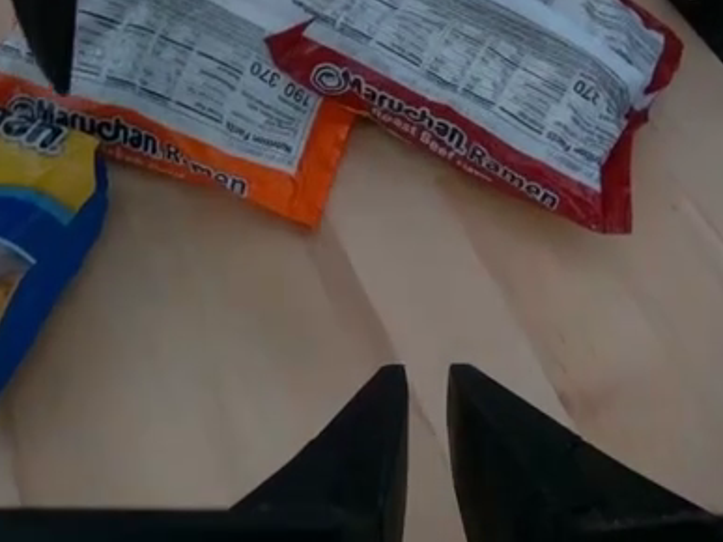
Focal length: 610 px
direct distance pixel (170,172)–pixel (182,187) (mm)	7
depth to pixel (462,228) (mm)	243
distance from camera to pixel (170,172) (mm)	249
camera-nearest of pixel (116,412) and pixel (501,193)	pixel (116,412)
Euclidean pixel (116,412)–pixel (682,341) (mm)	211
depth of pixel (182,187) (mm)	252
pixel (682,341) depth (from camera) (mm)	224
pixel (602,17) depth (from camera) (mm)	246
